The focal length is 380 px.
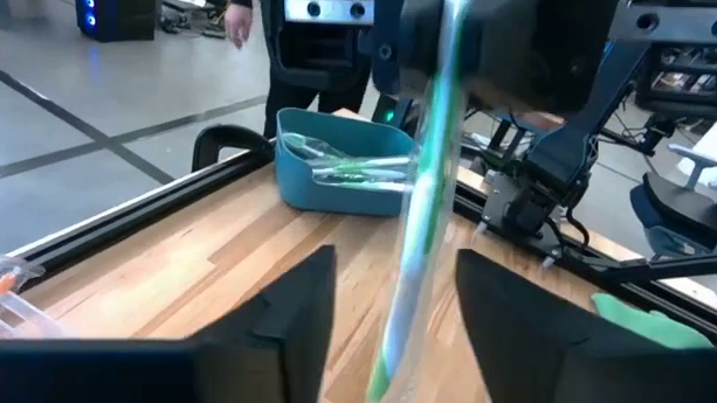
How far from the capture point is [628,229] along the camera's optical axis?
2.51 m

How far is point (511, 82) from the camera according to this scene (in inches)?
3.92

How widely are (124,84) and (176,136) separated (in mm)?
667

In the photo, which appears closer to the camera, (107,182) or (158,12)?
(107,182)

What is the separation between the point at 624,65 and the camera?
0.42 m

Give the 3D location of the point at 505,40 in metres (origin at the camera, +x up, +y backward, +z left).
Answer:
(0.037, -0.085, -0.033)

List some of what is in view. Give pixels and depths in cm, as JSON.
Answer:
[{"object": "blue bin", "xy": [337, 161], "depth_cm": 50.9}]

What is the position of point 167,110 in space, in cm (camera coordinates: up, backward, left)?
(55.5, -231.5, 115.8)

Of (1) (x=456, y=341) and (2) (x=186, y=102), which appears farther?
(2) (x=186, y=102)

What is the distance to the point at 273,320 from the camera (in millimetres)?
65

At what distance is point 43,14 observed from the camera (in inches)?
112.09

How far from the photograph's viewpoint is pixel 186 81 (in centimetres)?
271.5

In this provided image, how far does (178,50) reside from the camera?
312.2 cm

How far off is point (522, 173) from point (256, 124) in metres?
2.21

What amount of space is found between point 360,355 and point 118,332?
19.4cm

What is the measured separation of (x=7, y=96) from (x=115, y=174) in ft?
2.75

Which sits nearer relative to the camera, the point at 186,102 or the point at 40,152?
the point at 40,152

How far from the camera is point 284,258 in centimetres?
40.4
